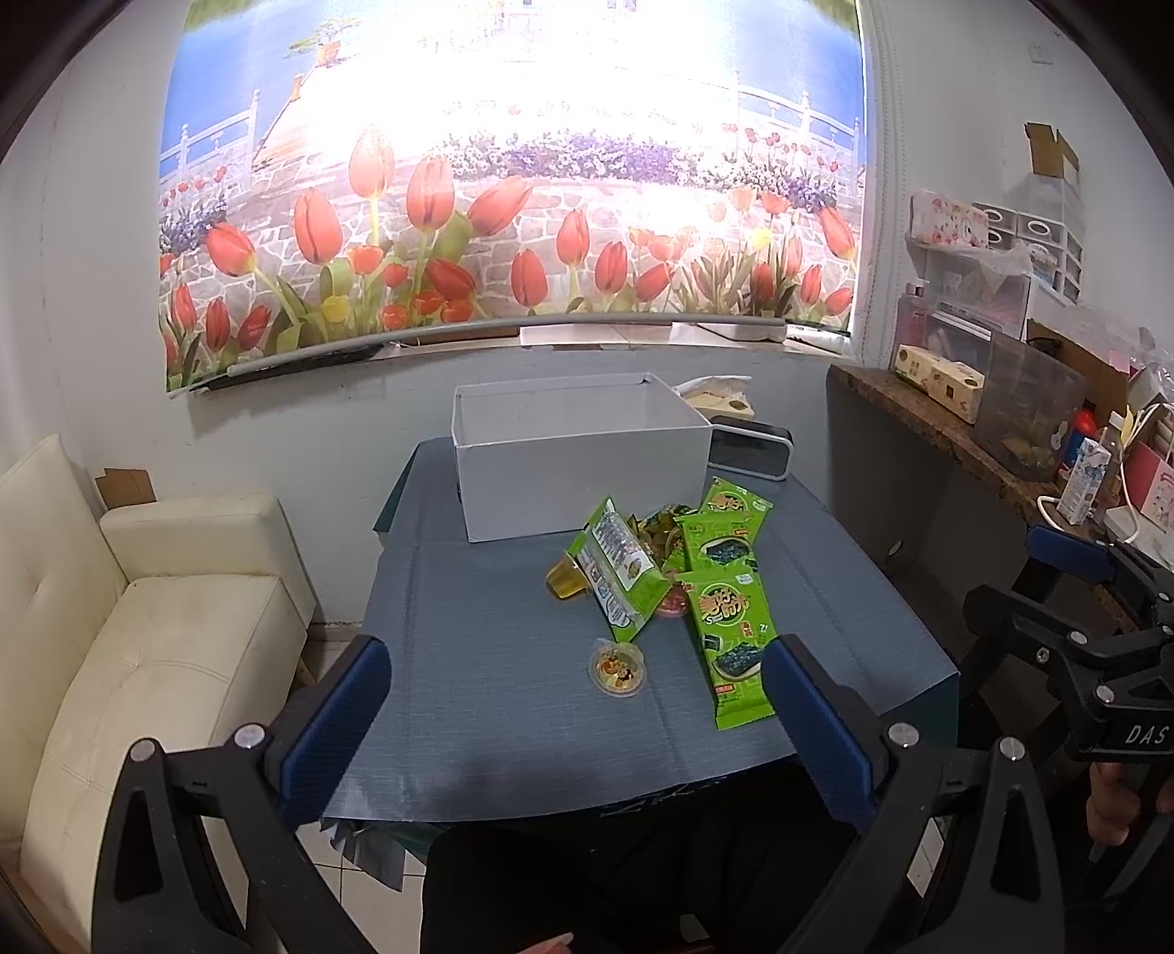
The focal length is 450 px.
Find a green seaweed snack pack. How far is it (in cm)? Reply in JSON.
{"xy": [723, 498], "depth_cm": 49.6}
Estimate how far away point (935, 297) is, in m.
0.727
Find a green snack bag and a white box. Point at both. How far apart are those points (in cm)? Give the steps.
Green snack bag: at (629, 588), depth ≈ 38.4 cm
White box: at (544, 448), depth ≈ 46.3 cm
Gap across the image ≈ 15.3 cm
Depth gap = 46.3 - 38.4 = 7.9 cm
Straight-line distance = √(gap across the image² + depth gap²) = √(15.3² + 7.9²) = 17.2 cm
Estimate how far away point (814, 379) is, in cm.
87.7
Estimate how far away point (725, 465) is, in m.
0.656
